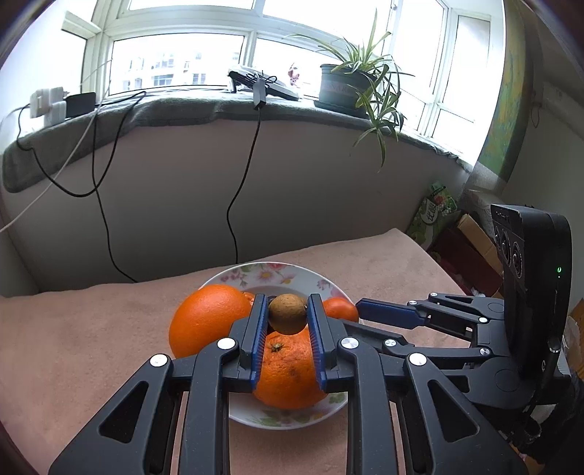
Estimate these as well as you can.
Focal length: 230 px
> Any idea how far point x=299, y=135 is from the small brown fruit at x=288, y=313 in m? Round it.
0.34
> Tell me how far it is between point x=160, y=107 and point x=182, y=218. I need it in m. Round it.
0.19
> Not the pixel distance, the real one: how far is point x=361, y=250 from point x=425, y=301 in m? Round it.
0.21
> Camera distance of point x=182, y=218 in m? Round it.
0.36
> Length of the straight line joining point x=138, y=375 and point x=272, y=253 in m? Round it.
0.47
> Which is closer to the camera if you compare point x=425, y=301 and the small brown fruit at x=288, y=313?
small brown fruit at x=288, y=313
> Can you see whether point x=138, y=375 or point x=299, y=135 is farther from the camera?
point x=299, y=135
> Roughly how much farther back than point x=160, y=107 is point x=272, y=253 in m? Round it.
0.28
